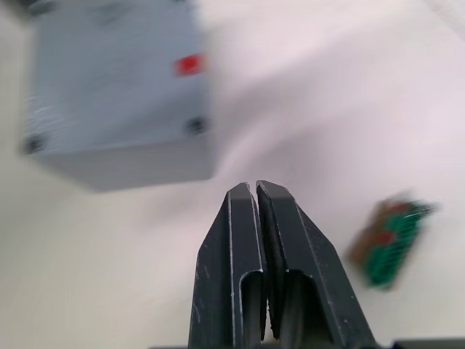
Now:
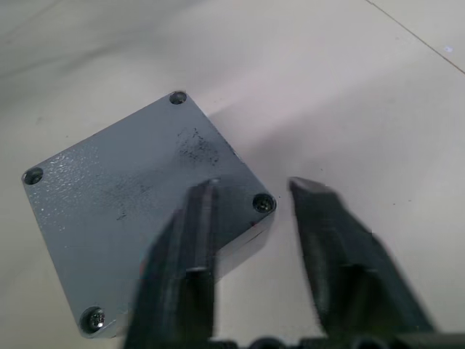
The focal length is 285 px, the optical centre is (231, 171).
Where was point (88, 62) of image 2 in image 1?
out of view
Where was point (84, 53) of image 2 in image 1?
out of view
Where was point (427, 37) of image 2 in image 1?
out of view
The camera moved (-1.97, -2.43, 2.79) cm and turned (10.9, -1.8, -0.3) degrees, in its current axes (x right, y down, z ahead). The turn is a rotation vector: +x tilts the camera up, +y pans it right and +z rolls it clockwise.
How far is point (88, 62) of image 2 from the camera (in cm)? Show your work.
In image 1: out of view, so can't triangulate
Depth ≈ 23.0 cm
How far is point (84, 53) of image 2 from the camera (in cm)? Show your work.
In image 1: out of view, so can't triangulate
Depth ≈ 23.5 cm
